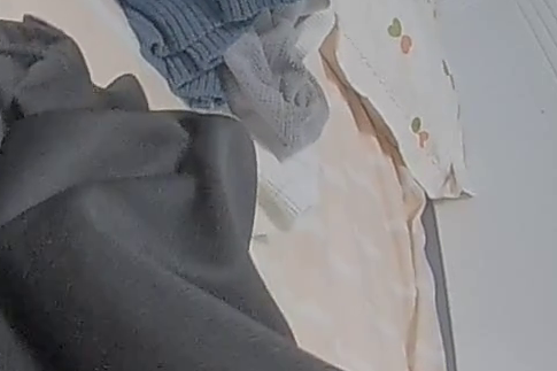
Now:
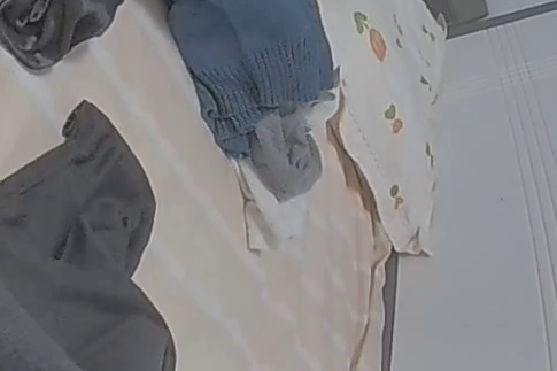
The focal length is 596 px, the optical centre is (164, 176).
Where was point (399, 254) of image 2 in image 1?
[435, 201]
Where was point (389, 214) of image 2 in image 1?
[415, 154]
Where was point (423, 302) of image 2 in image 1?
[477, 254]
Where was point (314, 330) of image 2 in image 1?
[357, 324]
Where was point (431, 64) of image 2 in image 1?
out of view
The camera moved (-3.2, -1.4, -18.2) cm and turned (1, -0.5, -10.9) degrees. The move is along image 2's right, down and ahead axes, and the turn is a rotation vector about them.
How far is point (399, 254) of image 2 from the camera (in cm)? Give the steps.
In image 1: (435, 201)
Lens distortion: too large to triangulate
Depth ~ 92.0 cm
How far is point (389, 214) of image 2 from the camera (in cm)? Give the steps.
In image 1: (415, 154)
Lens distortion: too large to triangulate
Depth ~ 90.1 cm
